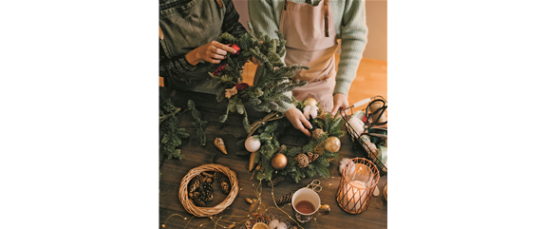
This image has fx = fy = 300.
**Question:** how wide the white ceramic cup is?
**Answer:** Just about 12.4 cm.

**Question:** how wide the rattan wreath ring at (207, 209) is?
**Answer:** Just about 18.5 cm.

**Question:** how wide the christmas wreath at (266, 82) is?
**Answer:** Just about 35.3 cm.

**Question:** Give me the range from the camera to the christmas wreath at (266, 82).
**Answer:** Depth: 108.0 cm.

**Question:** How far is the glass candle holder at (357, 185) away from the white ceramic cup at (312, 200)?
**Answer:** Best guess: 14.1 cm.

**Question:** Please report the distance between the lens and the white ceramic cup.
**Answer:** The white ceramic cup sits about 91.8 cm away.

